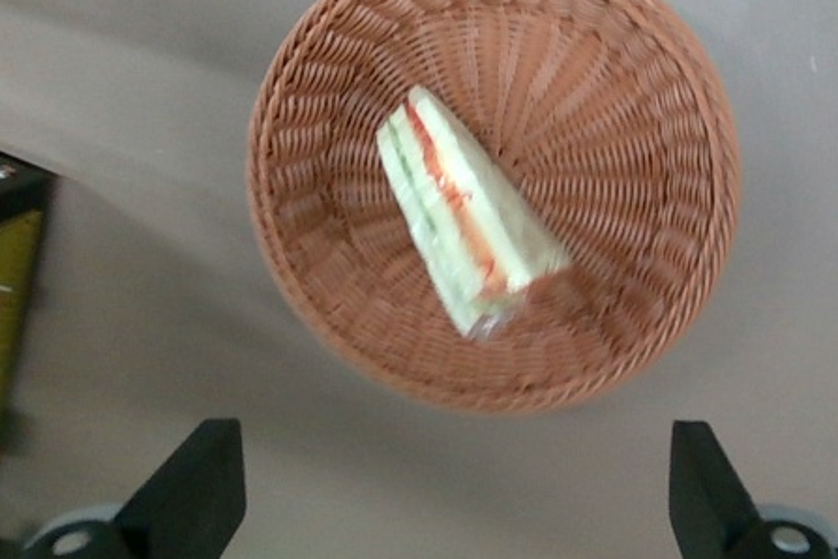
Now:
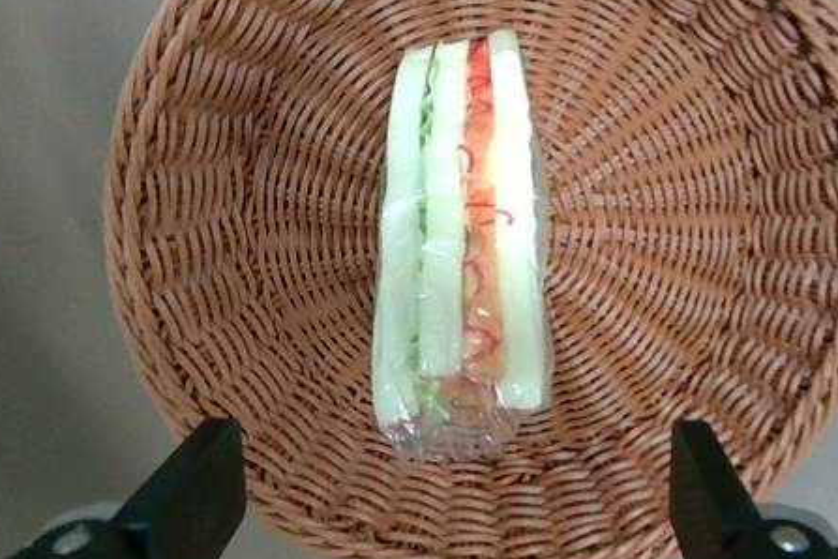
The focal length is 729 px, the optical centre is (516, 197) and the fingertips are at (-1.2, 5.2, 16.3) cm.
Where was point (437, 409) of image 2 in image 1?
[487, 311]
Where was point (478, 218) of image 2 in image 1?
[455, 204]
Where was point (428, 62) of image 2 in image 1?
[390, 131]
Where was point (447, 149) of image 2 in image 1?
[422, 176]
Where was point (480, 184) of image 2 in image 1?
[447, 187]
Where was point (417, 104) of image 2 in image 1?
[396, 160]
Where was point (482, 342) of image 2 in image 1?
[488, 267]
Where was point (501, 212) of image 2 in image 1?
[464, 196]
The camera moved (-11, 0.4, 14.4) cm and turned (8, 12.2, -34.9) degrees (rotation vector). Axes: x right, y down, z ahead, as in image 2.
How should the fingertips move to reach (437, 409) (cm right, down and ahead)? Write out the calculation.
Match in image 1: (487, 311)
Lens distortion: small
Without the rotation = (487, 311) rotated by (-8, -12.2, 34.9) degrees = (237, 331)
Shift in x = 237 - 437 = -200 px
Pixels from centre = 237 - 516 = -279 px
Depth = (focal length * move right - pixels from centre * move ahead) / shift = (729 * (-11) - (-279) * 14.4) / (-200) = (-8019 - (-4017.6)) / (-200) = -4001.4 / (-200) = 20.0 cm
Right of the camera = (x - centre x) * depth / focal length = (437 - 516) * 20.0 / 729 = -2.2 cm
Down from the camera = (y - centre y) * depth / focal length = (409 - 197) * 20.0 / 729 = 5.8 cm
Offset = (right, down, depth) - fingertips = (-2.2, 5.8, 20.0) - (-1.2, 5.2, 16.3) = (-1.0, 0.6, 3.7) cm
Between the fingers? no
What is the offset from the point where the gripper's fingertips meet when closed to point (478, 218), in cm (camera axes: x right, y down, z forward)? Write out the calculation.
Match in image 1: (455, 204)
Lens distortion: small
Without the rotation = (455, 204) rotated by (-8, -12.2, 34.9) degrees = (278, 217)
Shift in x = 278 - 478 = -200 px
Pixels from centre = 278 - 516 = -238 px
Depth = (focal length * move right - pixels from centre * move ahead) / shift = (729 * (-11) - (-238) * 14.4) / (-200) = (-8019 - (-3427.2)) / (-200) = -4591.8 / (-200) = 23.0 cm
Right of the camera = (x - centre x) * depth / focal length = (478 - 516) * 23.0 / 729 = -1.2 cm
Down from the camera = (y - centre y) * depth / focal length = (218 - 197) * 23.0 / 729 = 0.7 cm
Offset = (right, down, depth) - fingertips = (-1.2, 0.7, 23.0) - (-1.2, 5.2, 16.3) = (0.0, -4.5, 6.7) cm
Between the fingers? no
